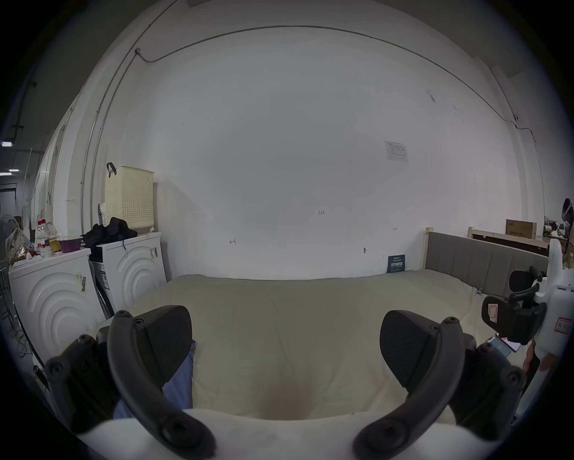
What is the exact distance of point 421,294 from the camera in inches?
28.34

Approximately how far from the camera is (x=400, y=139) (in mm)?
1094

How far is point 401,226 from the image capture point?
117.4cm

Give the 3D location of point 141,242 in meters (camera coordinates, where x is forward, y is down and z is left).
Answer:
(0.867, 0.076, 0.981)

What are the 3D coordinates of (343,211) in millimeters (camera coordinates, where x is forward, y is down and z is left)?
(1169, -139, -401)

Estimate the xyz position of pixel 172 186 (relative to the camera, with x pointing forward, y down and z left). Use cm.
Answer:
(116.7, -36.6, 94.7)

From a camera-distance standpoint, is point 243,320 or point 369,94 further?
point 369,94

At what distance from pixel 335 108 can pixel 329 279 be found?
1307 millimetres

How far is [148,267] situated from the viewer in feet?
3.007

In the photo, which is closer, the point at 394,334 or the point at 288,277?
the point at 394,334

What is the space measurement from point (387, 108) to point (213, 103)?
59.10 inches

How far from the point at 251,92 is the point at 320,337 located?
65.71 inches

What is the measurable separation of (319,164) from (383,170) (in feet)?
1.691

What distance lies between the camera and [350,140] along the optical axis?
43.75 inches

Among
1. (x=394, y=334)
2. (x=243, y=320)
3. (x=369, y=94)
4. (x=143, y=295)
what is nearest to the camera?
(x=394, y=334)

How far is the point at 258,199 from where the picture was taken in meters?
1.169

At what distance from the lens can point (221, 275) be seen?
122.9cm

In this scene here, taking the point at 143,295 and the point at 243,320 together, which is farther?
the point at 143,295

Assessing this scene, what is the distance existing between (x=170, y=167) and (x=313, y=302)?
1472 mm

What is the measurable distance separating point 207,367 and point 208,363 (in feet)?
0.049

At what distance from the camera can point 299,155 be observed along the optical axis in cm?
113.2

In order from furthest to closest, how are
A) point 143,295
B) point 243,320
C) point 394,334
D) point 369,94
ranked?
point 369,94 > point 143,295 > point 243,320 > point 394,334

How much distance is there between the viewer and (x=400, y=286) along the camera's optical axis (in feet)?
2.915
